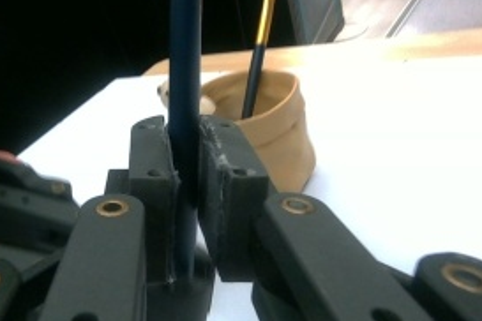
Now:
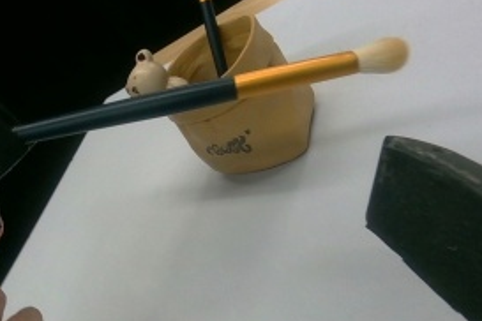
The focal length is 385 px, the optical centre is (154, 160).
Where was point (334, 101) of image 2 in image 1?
[329, 178]
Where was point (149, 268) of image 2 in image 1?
hidden
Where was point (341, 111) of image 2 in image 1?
[332, 190]
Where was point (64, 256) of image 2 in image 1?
hidden
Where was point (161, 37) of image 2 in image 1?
hidden
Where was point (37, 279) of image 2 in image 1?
out of view
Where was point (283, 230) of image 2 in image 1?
hidden
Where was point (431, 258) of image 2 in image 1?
on the gripper
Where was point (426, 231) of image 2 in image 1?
on the gripper
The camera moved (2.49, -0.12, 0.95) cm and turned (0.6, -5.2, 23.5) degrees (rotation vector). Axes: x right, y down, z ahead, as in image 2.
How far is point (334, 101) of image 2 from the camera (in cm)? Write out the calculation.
Match in image 1: (329, 178)
Lens distortion: small
With the camera's turn undone = (329, 178) rotated by (-0.6, 5.2, -23.5) degrees = (365, 101)
Shift in x = 365 − 334 = 31 px
Pixels from centre = 365 − 154 = 211 px
Depth = (focal length × move right − pixels from centre × move ahead) / shift = (385 × 2.49 − 211 × 0.95) / 31 = (958.65 − 200.45) / 31 = 758.2 / 31 = 24.5 cm
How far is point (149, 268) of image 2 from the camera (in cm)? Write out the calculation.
Match in image 1: hidden, so can't triangulate
Estimated depth ≈ 28.0 cm
